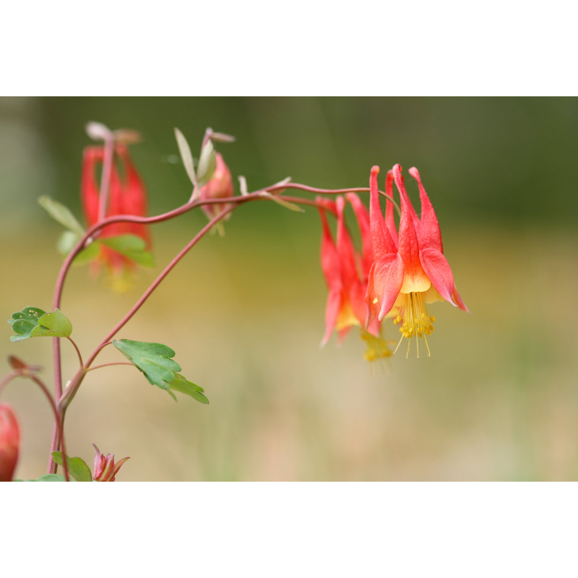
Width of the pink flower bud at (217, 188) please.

Roughly 0.8 centimeters

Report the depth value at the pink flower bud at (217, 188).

Roughly 19.1 centimeters

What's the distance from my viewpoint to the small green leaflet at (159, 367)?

Roughly 15.2 centimeters

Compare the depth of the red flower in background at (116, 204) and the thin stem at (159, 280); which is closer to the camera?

The thin stem

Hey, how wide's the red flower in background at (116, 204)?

Roughly 1.9 centimeters

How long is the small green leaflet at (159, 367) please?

Roughly 2.0 centimeters

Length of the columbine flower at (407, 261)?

Roughly 3.7 centimeters

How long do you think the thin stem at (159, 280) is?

Roughly 4.2 centimeters

